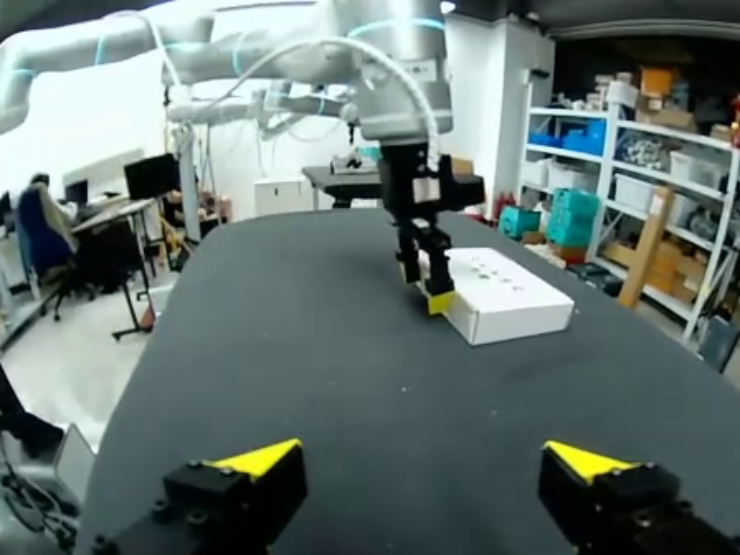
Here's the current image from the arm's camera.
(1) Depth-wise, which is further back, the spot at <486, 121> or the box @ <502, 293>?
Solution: The spot at <486, 121>
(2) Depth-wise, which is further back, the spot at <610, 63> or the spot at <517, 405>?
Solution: The spot at <610, 63>
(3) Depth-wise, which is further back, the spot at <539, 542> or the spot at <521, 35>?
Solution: The spot at <521, 35>
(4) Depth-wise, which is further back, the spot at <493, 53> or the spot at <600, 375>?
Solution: The spot at <493, 53>
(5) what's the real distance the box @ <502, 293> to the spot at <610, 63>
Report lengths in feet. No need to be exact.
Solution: 12 feet
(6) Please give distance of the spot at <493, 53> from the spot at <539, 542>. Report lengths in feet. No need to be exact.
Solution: 14 feet
